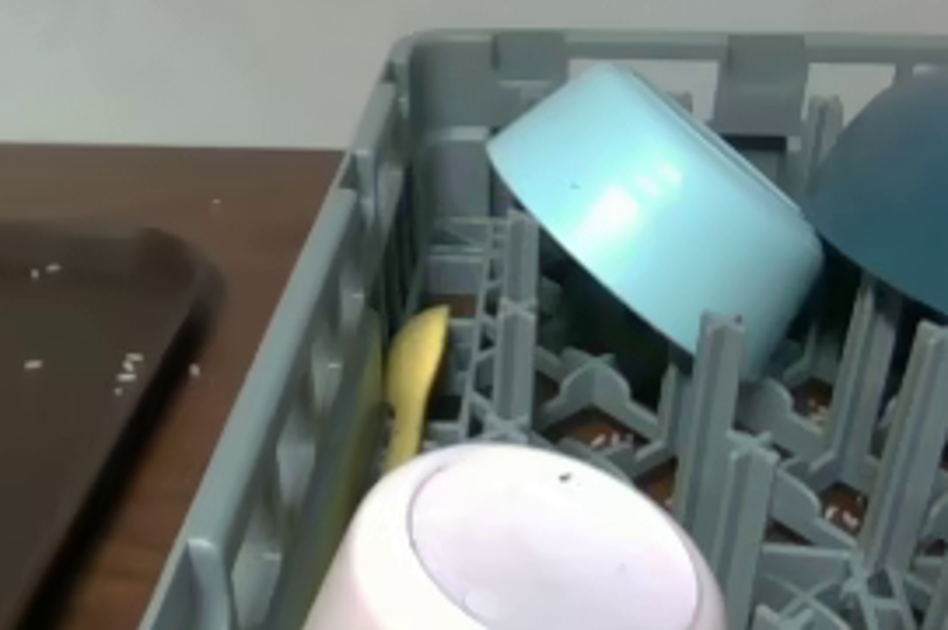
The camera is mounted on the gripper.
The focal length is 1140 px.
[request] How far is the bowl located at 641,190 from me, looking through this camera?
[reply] Its depth is about 33.3 cm.
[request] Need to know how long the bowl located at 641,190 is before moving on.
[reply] 10.2 cm end to end.
